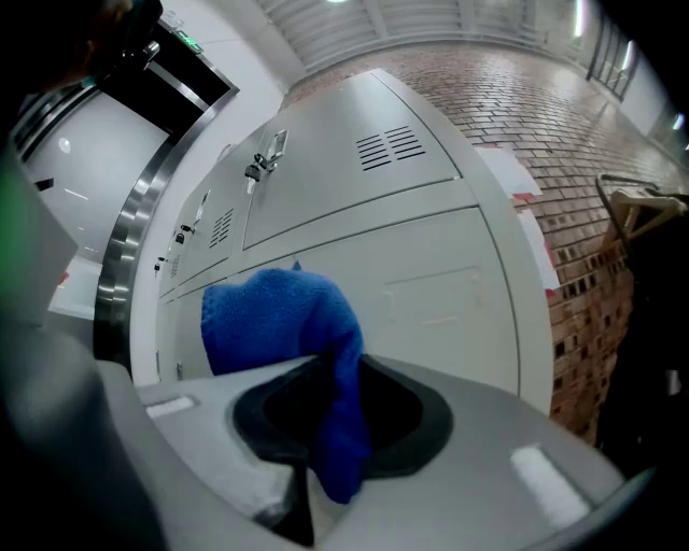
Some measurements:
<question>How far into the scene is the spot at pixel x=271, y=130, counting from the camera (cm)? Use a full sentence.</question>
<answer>The spot at pixel x=271, y=130 has a depth from the camera of 29.8 cm.</answer>
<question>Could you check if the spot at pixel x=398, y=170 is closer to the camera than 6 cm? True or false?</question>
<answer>false</answer>
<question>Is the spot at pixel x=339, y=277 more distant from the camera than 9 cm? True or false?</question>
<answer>true</answer>
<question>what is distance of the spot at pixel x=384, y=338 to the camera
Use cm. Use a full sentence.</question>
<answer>The z-distance from the camera to the spot at pixel x=384, y=338 is 10.9 cm.</answer>
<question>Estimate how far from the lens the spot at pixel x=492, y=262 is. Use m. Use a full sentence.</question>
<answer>From the lens, the spot at pixel x=492, y=262 is about 0.091 m away.</answer>
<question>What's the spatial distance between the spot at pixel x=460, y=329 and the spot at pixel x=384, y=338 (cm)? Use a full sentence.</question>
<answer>Measured in 3D, the distance from the spot at pixel x=460, y=329 to the spot at pixel x=384, y=338 is 5.2 cm.</answer>
